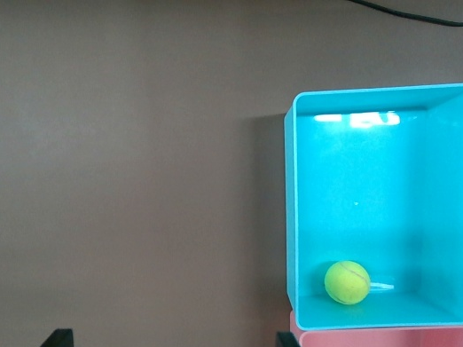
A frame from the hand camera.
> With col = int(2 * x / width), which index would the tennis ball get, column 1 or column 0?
column 1
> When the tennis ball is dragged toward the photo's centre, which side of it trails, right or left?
right
